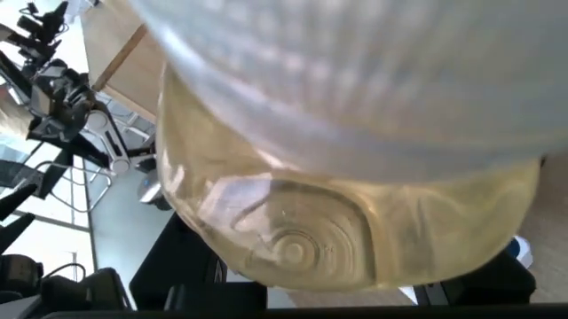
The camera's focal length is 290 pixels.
depth of the spot at pixel (x=546, y=229): 0.9 feet
the spot at pixel (x=89, y=248) camera range: 7.9 feet
less depth (the spot at pixel (x=74, y=200) vs the spot at pixel (x=74, y=95)): the spot at pixel (x=74, y=95)
